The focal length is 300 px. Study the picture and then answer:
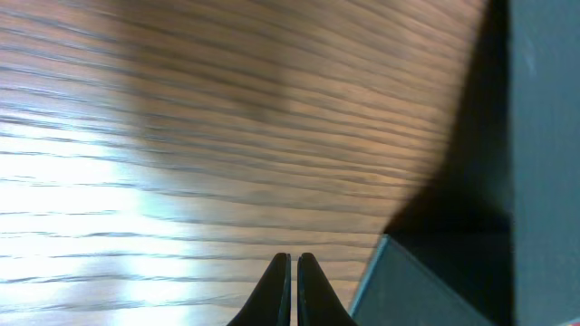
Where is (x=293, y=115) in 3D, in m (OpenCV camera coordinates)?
(0.000, -0.021, 0.130)

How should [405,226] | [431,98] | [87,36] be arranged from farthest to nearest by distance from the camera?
[405,226]
[431,98]
[87,36]

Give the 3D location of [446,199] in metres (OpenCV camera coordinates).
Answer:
(0.107, 0.025, 0.204)

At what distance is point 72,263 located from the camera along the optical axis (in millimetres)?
116

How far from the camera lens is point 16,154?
0.310 feet

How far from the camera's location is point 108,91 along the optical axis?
0.098 meters

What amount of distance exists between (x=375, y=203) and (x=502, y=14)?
0.123 m

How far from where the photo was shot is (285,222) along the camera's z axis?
0.499ft

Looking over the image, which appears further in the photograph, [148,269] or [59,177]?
[148,269]

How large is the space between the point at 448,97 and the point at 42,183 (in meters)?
0.191

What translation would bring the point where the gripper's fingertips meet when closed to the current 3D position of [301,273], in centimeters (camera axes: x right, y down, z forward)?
(0.3, -0.5, -1.9)

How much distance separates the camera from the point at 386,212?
182 mm

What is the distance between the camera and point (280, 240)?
0.512 feet

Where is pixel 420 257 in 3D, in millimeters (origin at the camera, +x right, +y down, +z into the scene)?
(72, 53, 166)

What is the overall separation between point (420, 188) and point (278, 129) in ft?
0.357

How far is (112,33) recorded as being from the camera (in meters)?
0.092

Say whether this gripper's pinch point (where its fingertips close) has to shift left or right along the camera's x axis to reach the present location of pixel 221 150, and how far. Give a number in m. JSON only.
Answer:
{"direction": "left", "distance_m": 0.029}

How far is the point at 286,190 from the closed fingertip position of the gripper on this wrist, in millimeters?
53

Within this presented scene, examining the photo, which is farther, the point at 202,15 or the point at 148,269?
the point at 148,269

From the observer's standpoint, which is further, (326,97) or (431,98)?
(431,98)

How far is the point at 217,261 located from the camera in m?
0.144

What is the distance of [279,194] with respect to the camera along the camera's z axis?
144mm

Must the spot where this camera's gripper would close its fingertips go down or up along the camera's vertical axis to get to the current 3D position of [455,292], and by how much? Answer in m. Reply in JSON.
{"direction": "down", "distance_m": 0.027}

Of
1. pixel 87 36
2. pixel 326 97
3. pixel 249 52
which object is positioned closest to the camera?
pixel 87 36

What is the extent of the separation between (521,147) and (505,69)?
7.4 centimetres

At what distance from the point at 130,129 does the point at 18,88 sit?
3.2 centimetres

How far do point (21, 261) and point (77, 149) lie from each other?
1.92 inches
